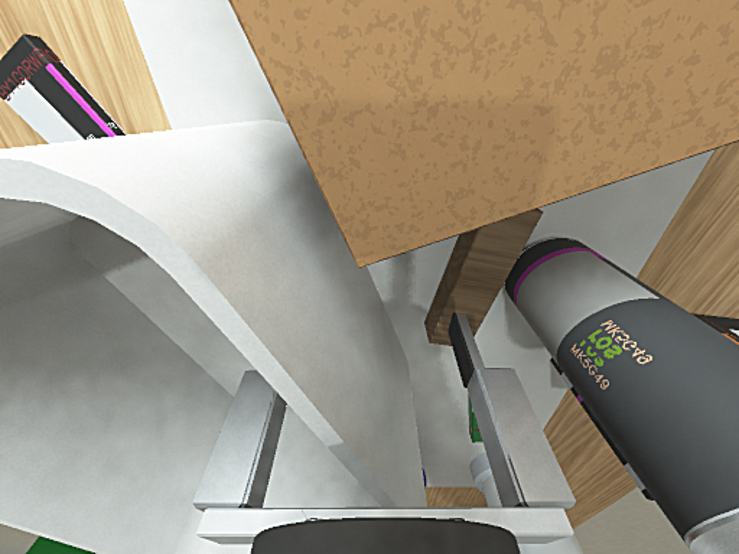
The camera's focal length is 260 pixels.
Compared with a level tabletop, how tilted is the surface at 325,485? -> 90 deg
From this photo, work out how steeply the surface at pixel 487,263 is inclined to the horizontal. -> 0 deg
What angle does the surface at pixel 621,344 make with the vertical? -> 0 deg
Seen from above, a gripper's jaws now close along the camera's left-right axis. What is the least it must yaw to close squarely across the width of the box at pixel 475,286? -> 9 deg
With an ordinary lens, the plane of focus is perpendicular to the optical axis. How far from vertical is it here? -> 57 deg
